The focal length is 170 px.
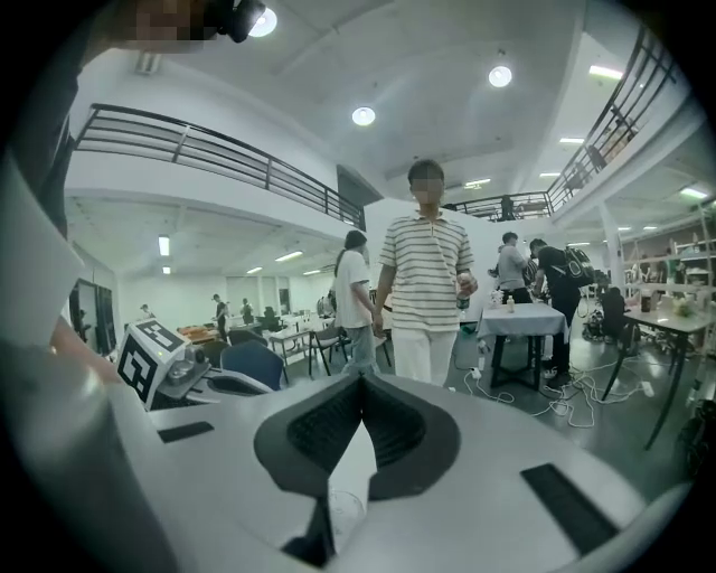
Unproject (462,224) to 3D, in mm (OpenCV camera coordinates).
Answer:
(2763, -1646, 3957)

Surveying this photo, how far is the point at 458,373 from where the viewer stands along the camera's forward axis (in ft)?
6.391

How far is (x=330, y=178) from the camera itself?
4.421 metres

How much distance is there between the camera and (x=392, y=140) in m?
4.737

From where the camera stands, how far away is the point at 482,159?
5.265m

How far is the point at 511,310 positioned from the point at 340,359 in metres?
2.816

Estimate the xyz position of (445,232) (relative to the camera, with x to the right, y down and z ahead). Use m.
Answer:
(0.500, -0.310, 0.889)

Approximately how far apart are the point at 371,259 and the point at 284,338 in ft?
11.297

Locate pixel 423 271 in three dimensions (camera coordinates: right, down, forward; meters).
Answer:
(0.345, -0.078, 0.871)

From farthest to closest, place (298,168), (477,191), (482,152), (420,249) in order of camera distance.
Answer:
1. (477,191)
2. (482,152)
3. (298,168)
4. (420,249)

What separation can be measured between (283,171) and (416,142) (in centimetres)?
492.8

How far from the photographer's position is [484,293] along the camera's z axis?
381.7 cm

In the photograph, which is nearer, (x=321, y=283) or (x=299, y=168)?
(x=299, y=168)

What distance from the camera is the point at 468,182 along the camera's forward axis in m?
6.834

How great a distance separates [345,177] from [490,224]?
16.281 feet

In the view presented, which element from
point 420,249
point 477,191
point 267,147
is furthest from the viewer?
point 477,191

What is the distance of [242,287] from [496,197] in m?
10.480

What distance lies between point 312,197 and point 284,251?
2.000 meters

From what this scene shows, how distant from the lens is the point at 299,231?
140.94 inches

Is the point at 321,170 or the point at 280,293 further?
the point at 280,293

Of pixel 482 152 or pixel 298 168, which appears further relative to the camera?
pixel 482 152

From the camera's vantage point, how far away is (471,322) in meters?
3.914

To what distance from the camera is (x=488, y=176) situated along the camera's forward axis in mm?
6151
